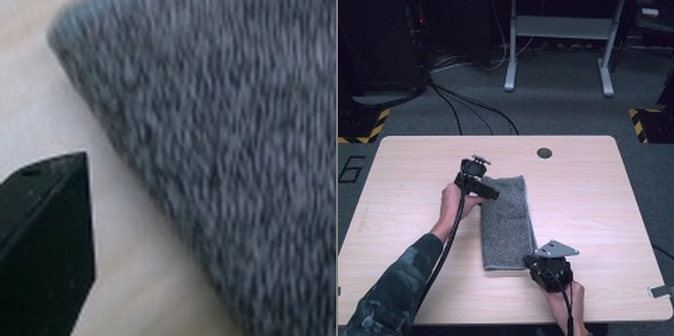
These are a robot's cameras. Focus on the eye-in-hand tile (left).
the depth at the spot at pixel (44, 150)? Depth: 15.5 centimetres.
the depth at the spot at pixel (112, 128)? Depth: 14.7 centimetres.
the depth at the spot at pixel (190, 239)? Depth: 14.0 centimetres.
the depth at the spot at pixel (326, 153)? Depth: 14.2 centimetres.
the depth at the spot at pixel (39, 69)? Depth: 16.0 centimetres.
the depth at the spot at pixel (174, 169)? Depth: 14.2 centimetres.
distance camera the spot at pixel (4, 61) About 16.2 centimetres.
